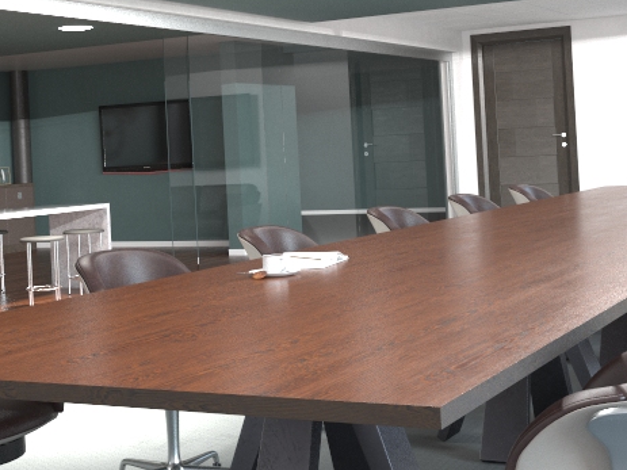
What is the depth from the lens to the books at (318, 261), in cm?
365.4
